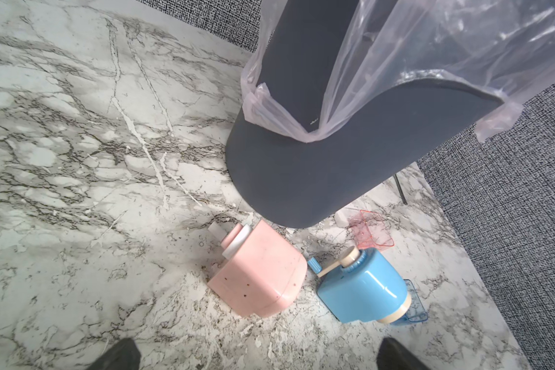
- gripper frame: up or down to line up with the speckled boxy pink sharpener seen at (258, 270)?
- It's down.
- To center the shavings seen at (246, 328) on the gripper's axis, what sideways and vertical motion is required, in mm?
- The in-plane displacement from the gripper axis to the shavings seen at (246, 328) amounts to 6 millimetres to the left and 124 millimetres down.
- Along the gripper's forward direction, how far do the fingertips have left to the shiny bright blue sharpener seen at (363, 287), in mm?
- 137 millimetres or so.
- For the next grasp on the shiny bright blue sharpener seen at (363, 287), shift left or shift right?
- Right.
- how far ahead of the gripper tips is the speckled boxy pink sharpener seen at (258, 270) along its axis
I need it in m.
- That'd be 0.092 metres.
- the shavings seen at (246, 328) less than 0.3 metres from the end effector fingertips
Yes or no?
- Yes
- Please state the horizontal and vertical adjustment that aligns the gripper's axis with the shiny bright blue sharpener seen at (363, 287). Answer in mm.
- Move 117 millimetres to the right and 100 millimetres down.
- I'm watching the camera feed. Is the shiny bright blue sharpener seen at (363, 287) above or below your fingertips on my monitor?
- The shiny bright blue sharpener seen at (363, 287) appears above the fingertips in the image.
